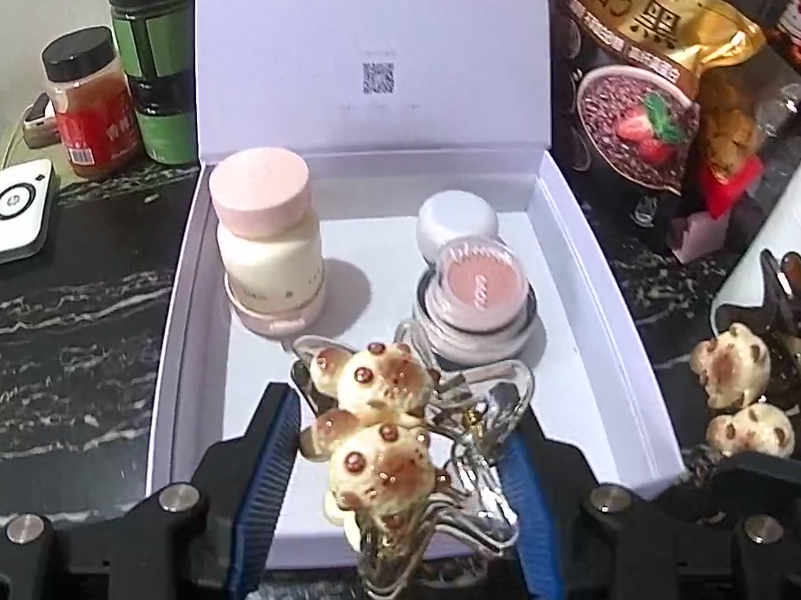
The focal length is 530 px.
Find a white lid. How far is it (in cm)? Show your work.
Position in the image: (457, 217)
Endpoints: (416, 234), (491, 206)
Apparent span = sqrt((491 - 416)^2 + (234 - 206)^2) = 80 px
Real span: about 4.9 cm
Depth = focal length * real span / apparent span = 530 * 4.9 / 80 = 32.5 cm
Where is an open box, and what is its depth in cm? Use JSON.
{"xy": [596, 295], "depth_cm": 27.8}
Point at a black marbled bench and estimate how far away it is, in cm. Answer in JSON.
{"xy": [39, 355], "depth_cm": 27.6}
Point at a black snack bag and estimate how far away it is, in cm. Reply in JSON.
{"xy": [664, 17], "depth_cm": 27.4}
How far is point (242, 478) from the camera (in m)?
0.08
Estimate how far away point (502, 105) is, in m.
0.33
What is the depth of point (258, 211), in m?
0.24
